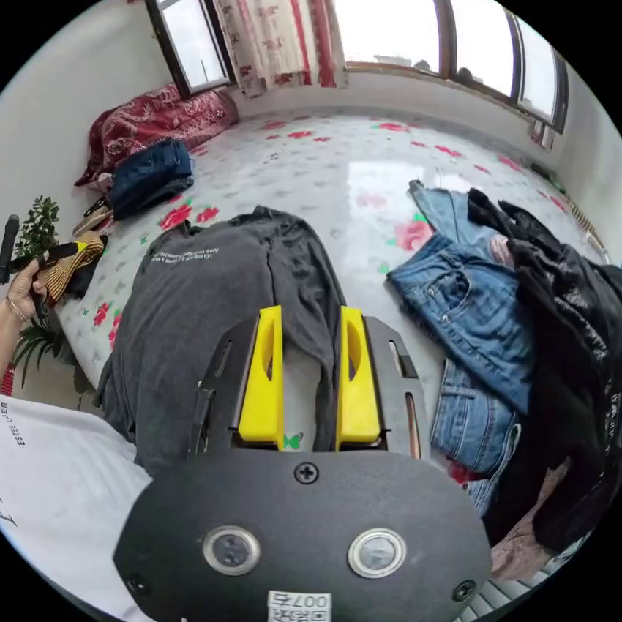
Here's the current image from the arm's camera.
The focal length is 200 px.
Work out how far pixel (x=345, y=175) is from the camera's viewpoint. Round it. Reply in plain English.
Estimated at 56 cm.
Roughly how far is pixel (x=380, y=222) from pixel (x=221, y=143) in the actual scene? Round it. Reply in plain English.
roughly 125 cm
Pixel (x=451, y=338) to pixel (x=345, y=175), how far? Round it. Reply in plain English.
Looks like 56 cm.
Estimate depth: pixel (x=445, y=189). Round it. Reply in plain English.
Close to 49 cm.
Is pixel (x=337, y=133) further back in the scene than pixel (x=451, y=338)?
yes
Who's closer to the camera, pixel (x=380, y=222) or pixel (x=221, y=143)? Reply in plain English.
Pretty sure it's pixel (x=380, y=222).
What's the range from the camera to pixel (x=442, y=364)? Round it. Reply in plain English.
Estimated at 28 cm.
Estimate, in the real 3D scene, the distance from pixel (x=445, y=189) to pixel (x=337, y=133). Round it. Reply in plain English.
Approximately 67 cm.
